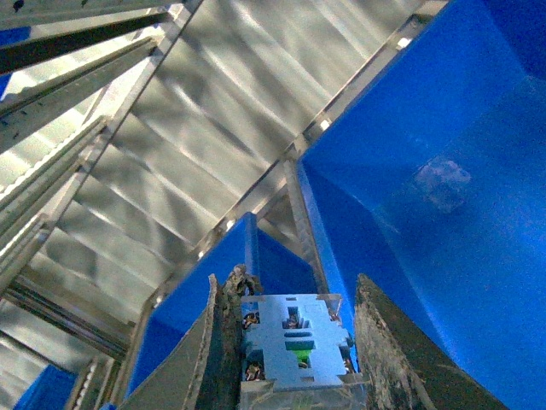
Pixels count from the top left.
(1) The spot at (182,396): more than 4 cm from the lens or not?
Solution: Yes.
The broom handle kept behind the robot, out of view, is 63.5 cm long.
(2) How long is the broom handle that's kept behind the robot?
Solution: 63.5 cm
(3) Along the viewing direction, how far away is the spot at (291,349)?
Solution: 8.6 cm.
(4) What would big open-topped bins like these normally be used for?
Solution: storing or sorting items
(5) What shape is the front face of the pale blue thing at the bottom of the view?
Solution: roughly rectangular
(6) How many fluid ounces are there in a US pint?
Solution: There are 16 US fluid ounces in a US pint.
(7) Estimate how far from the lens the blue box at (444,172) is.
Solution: 53.2 cm.
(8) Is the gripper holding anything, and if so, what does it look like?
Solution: a pale blue, box-like object
